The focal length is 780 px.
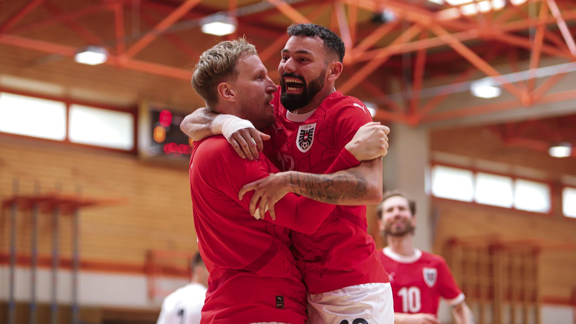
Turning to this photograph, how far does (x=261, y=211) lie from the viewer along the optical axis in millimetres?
4266

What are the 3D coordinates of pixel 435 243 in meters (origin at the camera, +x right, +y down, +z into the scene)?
(4.58, 2.54, 24.20)

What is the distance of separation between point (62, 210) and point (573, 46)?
11940mm

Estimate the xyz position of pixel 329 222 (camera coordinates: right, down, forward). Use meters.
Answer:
(0.24, 0.35, 4.49)

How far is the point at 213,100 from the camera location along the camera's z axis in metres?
4.78

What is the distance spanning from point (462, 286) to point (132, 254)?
11144 mm

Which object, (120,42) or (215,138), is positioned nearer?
(215,138)

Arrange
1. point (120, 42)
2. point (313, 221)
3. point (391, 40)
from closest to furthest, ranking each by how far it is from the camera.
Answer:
1. point (313, 221)
2. point (120, 42)
3. point (391, 40)

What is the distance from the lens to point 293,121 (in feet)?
15.6

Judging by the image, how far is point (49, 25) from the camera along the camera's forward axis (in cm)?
1770

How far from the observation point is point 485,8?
62.3 feet

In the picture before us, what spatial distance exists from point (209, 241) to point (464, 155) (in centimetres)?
2213

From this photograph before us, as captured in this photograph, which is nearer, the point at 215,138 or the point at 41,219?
the point at 215,138

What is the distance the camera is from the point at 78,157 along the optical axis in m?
17.8

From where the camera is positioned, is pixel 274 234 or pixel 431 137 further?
pixel 431 137

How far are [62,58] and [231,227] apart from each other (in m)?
14.4

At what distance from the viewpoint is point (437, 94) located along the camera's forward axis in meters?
22.5

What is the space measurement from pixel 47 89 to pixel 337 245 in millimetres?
14482

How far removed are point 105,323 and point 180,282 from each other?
204cm

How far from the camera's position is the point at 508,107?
2098 centimetres

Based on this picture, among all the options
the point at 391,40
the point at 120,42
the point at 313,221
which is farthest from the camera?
the point at 391,40

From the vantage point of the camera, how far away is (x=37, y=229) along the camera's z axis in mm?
17125

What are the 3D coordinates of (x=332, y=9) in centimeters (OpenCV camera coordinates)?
(110, -376, 1930)
